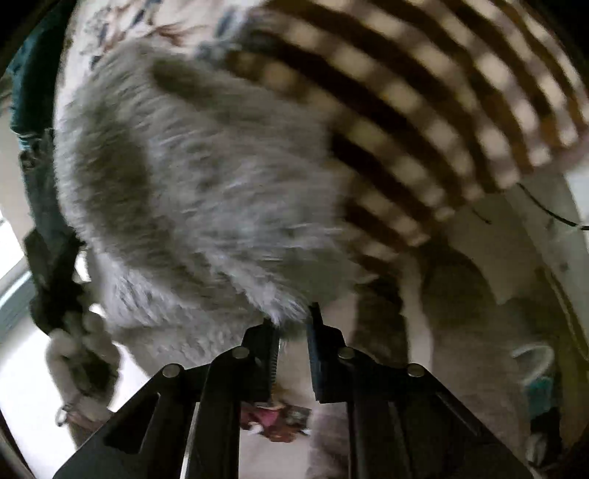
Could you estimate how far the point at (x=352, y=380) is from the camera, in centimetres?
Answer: ~5.9 cm
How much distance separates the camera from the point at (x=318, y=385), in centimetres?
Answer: ~6.5 cm
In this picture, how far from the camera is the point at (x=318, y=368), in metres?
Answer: ~0.069 m
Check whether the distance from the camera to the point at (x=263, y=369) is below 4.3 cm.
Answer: No
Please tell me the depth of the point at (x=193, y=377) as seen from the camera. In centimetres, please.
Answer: ~6.4 cm
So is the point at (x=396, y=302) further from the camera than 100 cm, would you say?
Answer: No
